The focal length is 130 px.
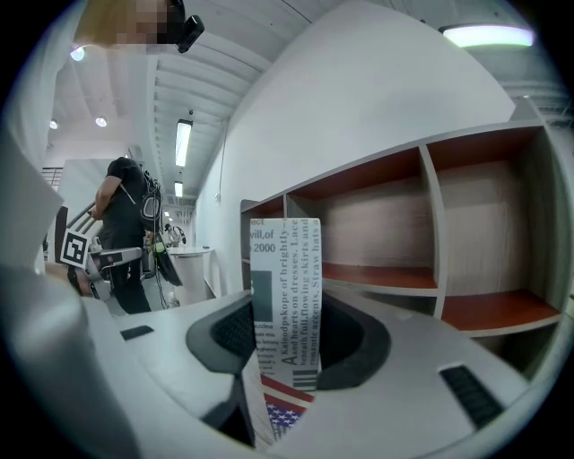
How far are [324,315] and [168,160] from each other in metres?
3.413

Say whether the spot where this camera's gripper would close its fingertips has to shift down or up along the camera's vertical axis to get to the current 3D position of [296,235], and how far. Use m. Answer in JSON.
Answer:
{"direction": "up", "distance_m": 0.048}

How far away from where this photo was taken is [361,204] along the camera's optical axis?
34.5 cm

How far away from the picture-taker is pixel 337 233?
0.398m

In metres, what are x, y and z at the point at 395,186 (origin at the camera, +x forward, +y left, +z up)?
(0.277, -0.270, 0.102)

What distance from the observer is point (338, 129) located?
416 millimetres

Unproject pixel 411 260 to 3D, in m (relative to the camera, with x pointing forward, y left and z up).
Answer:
(0.249, -0.293, -0.080)

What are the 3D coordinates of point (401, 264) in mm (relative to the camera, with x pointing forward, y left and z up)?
(265, -276, -91)

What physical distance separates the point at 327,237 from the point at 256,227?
1.207 feet

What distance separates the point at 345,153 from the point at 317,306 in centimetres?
47.1

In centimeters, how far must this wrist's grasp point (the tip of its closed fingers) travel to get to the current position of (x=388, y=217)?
33.1

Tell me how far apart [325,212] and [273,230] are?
1.213ft

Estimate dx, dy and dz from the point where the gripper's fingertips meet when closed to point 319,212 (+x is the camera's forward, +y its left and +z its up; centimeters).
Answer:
(33.6, -11.4, 10.3)

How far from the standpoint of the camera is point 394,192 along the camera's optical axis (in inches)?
11.07

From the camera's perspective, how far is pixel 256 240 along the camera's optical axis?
0.086 meters

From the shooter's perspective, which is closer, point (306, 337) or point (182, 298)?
point (306, 337)

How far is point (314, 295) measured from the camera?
81 millimetres

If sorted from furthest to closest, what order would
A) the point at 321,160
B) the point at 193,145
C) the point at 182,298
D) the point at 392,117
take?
the point at 193,145 → the point at 182,298 → the point at 321,160 → the point at 392,117

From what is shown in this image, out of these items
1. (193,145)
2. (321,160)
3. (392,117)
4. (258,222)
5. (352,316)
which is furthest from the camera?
(193,145)

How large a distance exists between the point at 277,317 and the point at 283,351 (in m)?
0.032

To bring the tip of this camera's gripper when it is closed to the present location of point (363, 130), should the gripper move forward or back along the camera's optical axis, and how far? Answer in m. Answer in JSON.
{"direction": "forward", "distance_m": 0.244}

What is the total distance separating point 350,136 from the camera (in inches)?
15.19

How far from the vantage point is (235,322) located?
0.217 ft

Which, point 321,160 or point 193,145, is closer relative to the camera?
point 321,160

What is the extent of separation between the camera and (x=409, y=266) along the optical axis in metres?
0.251

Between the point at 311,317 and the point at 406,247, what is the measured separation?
0.323 meters
